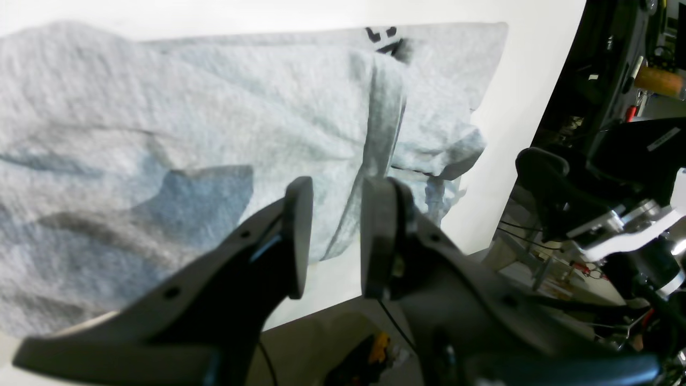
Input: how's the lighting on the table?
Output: It's bright, with the gripper casting bluish shadows on the fabric.
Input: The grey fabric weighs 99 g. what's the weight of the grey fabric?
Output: 99 g
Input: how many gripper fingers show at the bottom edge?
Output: Two
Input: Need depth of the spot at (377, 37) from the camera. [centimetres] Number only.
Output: 24.5
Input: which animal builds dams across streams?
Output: The beaver
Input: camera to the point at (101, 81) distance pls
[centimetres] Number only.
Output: 14.0
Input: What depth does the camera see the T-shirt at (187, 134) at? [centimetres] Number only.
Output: 16.9
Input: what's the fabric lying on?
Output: It's lying on a smooth white tabletop.
